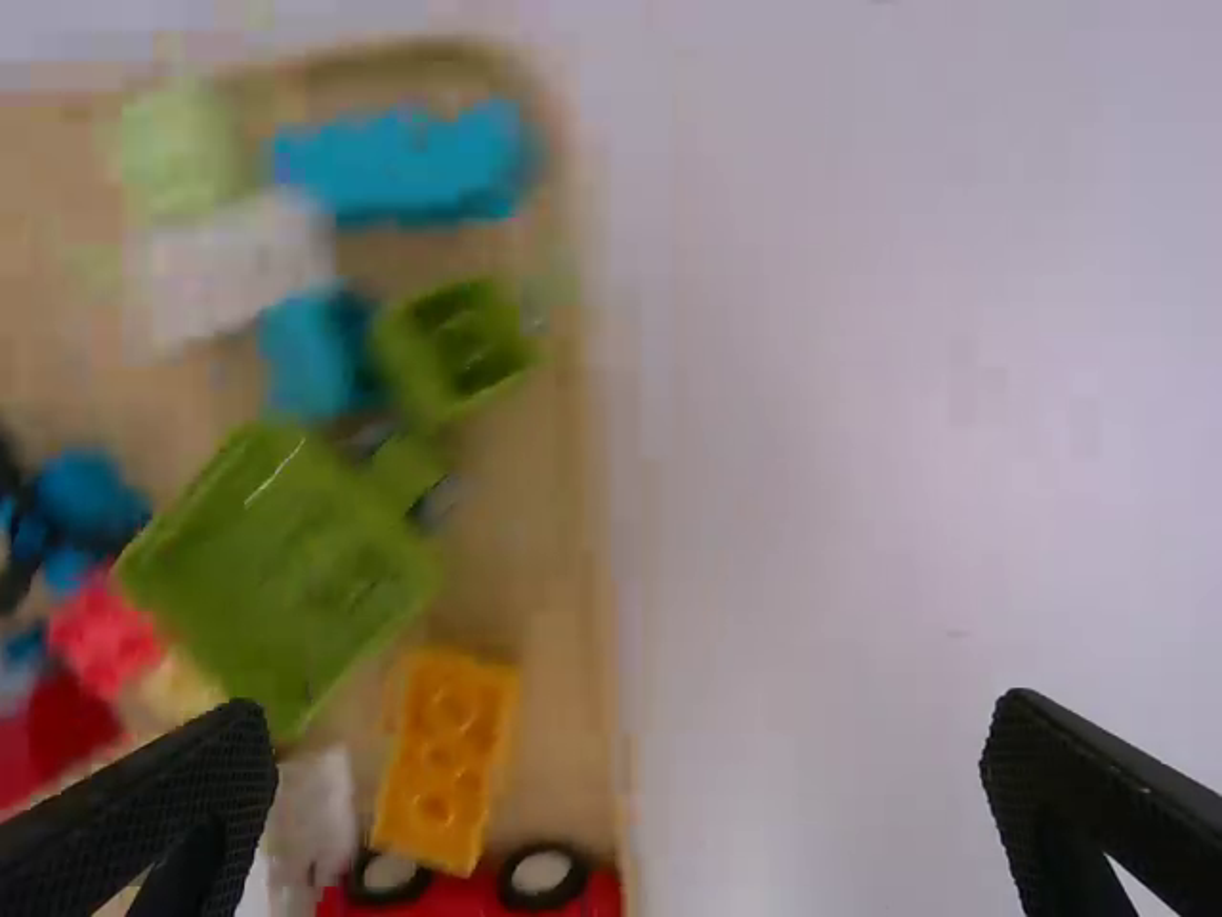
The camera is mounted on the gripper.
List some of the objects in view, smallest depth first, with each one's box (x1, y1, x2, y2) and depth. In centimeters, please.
- green toy block: [115, 422, 439, 741], 19.5 cm
- blue toy brick: [258, 287, 380, 424], 20.0 cm
- blue toy brick: [271, 99, 537, 227], 20.2 cm
- green toy block: [372, 279, 537, 430], 20.5 cm
- white toy block: [128, 189, 336, 353], 21.5 cm
- green toy block: [116, 82, 252, 222], 22.0 cm
- orange toy brick: [372, 650, 519, 877], 22.2 cm
- red toy block: [48, 573, 166, 699], 23.3 cm
- blue toy brick: [0, 449, 151, 596], 24.0 cm
- red toy block: [0, 671, 122, 812], 24.2 cm
- white toy block: [267, 745, 359, 894], 24.5 cm

